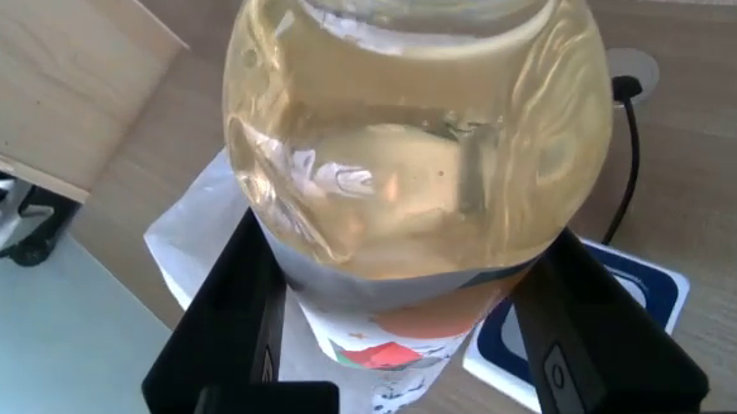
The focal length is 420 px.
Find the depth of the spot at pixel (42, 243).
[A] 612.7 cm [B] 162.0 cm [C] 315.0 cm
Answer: B
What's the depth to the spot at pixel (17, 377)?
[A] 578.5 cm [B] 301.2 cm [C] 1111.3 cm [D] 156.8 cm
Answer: D
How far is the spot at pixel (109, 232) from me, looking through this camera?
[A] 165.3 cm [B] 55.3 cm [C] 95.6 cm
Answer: B
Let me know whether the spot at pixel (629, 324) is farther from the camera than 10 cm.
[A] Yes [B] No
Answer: B
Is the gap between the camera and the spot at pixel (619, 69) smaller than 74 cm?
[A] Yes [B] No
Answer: A
